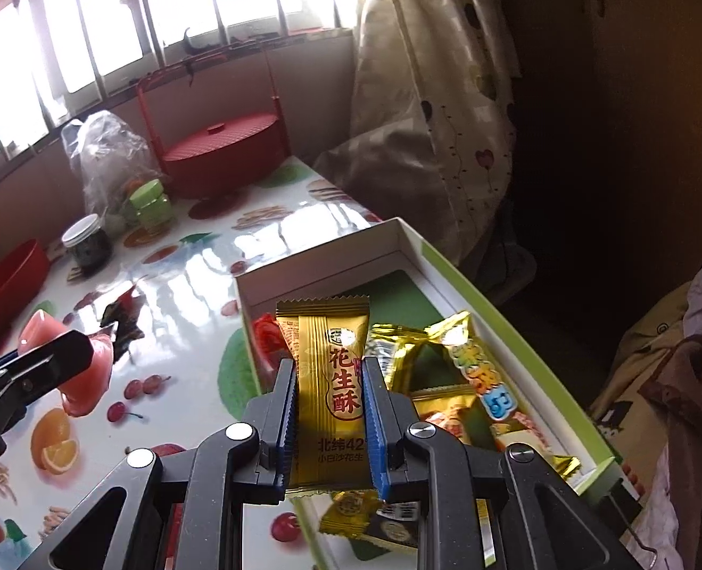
How far into the scene is pixel (318, 265), counting from the camera? Answer in a sentence.

Pixel (318, 265) sits about 27.0 centimeters away.

Work out how far the gold peanut-crisp packet at (327, 389) is from pixel (425, 127). Answer in a sentence.

I get 60.7 centimeters.

distance camera the gold peanut-crisp packet at (327, 389)
Answer in a sentence.

It's roughly 10.8 centimeters from the lens.

what is distance of pixel (464, 76) to the camera
Tell me briefly.

Roughly 50.7 centimeters.

Pixel (318, 265) and pixel (141, 331): distance? Answer in a sentence.

I get 18.2 centimeters.

